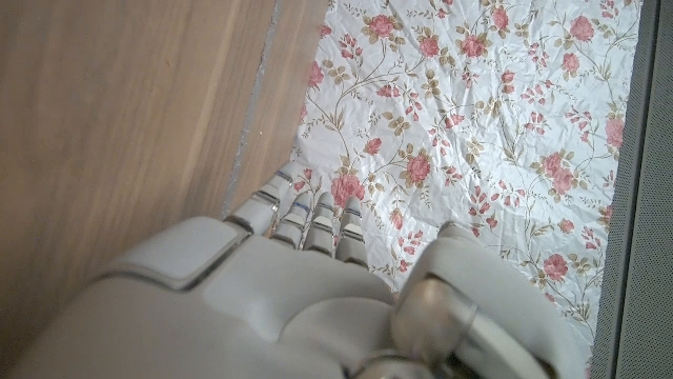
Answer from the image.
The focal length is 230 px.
What is the distance between the camera and the spot at (205,92)?
=> 17.3 centimeters
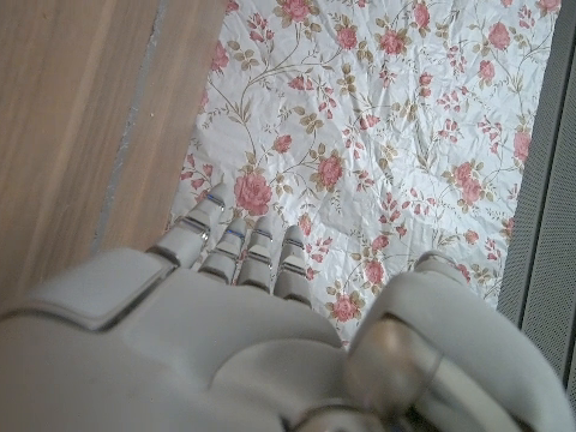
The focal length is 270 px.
What is the distance between the camera and the spot at (445,85)?
=> 68.0 centimeters
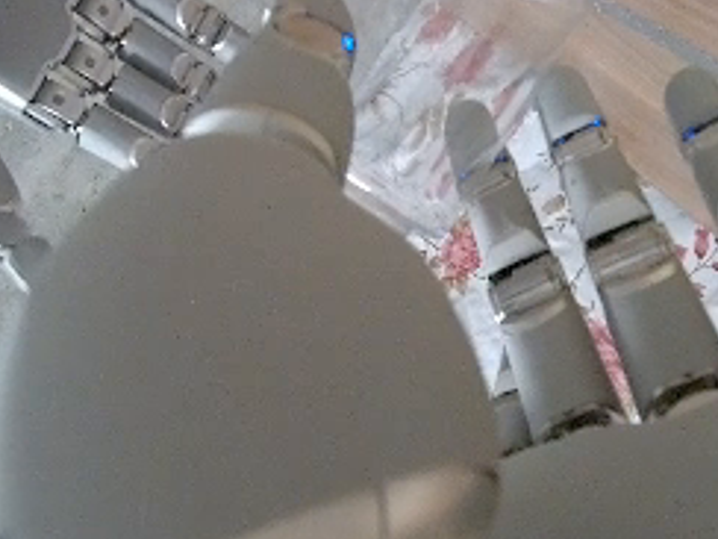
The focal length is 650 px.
What is the distance between the camera and the spot at (248,10)?
=> 84.7 centimeters
